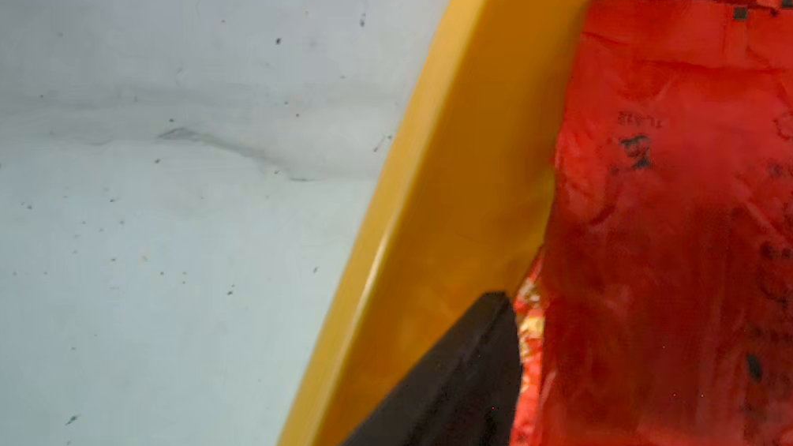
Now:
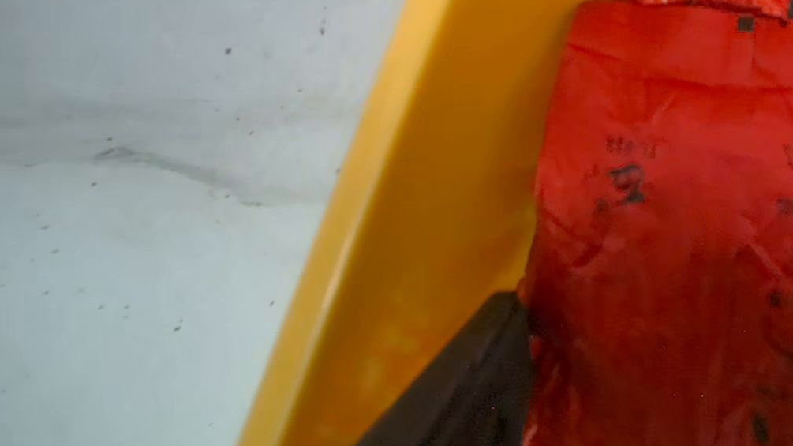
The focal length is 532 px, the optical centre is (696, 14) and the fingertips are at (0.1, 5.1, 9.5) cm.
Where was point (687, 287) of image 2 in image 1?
[689, 241]
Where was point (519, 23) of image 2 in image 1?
[544, 10]
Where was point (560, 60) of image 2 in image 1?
[577, 46]
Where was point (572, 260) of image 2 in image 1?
[588, 219]
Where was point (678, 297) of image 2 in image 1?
[682, 250]
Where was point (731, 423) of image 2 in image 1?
[728, 362]
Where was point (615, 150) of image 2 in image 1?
[626, 123]
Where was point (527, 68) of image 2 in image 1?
[548, 53]
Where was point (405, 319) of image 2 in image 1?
[435, 281]
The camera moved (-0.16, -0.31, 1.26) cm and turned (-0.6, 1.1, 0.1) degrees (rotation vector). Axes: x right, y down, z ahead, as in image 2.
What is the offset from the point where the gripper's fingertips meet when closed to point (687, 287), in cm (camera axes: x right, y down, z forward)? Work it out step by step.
Match in image 1: (689, 241)
Lens distortion: small
Corrected for the turn = (689, 241) rotated by (0.6, -1.1, -0.1) degrees = (679, 235)
Parallax in y = 235 - 287 = -52 px
Pixels from centre = 235 - 14 = 221 px
Depth = (focal length * move down - pixels from centre * move ahead) / parallax = (532 * (-0.31) - 221 * 1.26) / (-52) = (-164.92 - 278.46) / (-52) = -443.38 / (-52) = 8.5 cm
Right of the camera: about -0.2 cm
Down from the camera: about 4.1 cm
Offset = (right, down, depth) - fingertips = (-0.2, 4.1, 8.5) - (0.1, 5.1, 9.5) = (-0.3, -1.0, -1.0) cm
Between the fingers? maybe
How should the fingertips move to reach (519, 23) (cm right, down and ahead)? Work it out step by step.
Match in image 1: (544, 10)
Lens distortion: small
Corrected for the turn = (544, 10) rotated by (0.6, -1.1, -0.1) degrees = (533, 5)
Parallax in y = 5 - 23 = -18 px
Pixels from centre = 5 - 14 = -9 px
Depth = (focal length * move down - pixels from centre * move ahead) / parallax = (532 * (-0.31) - (-9) * 1.26) / (-18) = (-164.92 - (-11.34)) / (-18) = -153.58 / (-18) = 8.5 cm
Right of the camera = (x - centre x) * depth / focal length = (519 - 696) * 8.5 / 532 = -2.8 cm
Down from the camera = (y - centre y) * depth / focal length = (23 - 14) * 8.5 / 532 = 0.1 cm
Offset = (right, down, depth) - fingertips = (-2.8, 0.1, 8.5) - (0.1, 5.1, 9.5) = (-2.9, -5.0, -1.0) cm
Between the fingers? no
